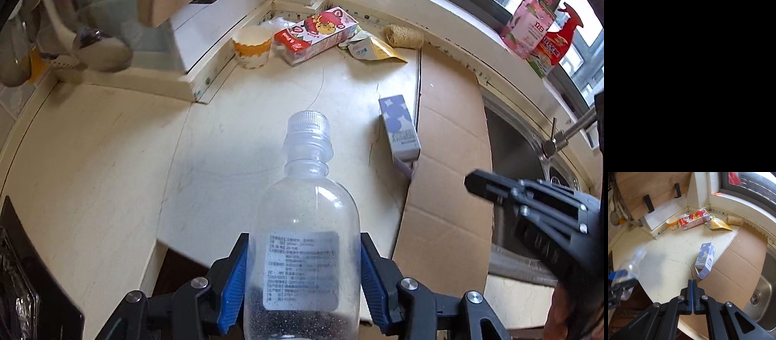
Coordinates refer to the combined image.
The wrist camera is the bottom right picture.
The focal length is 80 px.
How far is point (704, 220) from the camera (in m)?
0.316
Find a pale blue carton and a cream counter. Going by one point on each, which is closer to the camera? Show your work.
Pale blue carton: pixel (705, 260), depth ≈ 20.7 cm
Cream counter: pixel (665, 254), depth ≈ 29.8 cm
Depths: 20.7 < 29.8
Closer: pale blue carton
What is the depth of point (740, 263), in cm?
23.1
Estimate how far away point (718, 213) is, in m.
0.395
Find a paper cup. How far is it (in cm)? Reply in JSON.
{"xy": [672, 224], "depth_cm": 32.5}
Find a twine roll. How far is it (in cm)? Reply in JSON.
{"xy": [734, 221], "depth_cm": 30.4}
